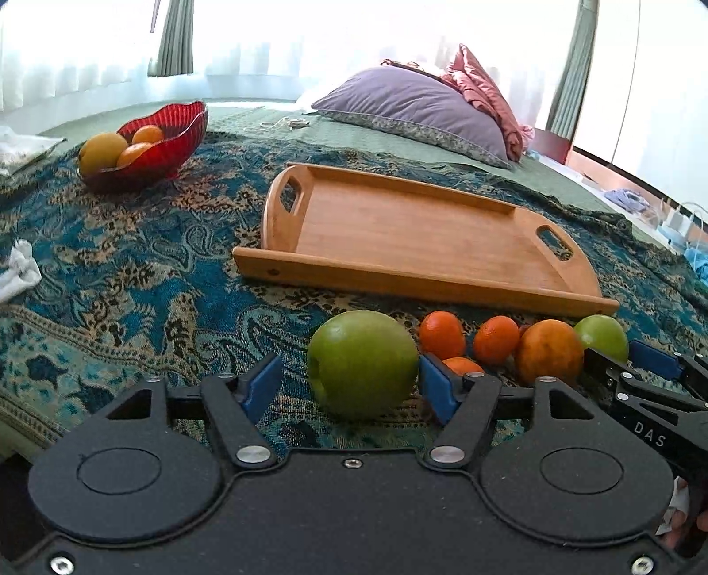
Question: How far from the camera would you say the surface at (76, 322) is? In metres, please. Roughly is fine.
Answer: 0.17 m

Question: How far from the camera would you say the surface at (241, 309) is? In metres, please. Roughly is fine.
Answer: 0.21 m

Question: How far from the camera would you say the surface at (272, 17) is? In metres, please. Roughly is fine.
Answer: 1.24 m

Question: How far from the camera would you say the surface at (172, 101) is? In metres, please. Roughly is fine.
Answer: 1.34 m

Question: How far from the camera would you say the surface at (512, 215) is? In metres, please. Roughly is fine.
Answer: 0.46 m

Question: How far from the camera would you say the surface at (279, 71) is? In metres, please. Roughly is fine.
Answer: 1.42 m

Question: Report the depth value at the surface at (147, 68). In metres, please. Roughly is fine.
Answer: 1.15 m

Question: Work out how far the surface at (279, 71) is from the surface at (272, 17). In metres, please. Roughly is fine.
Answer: 0.32 m

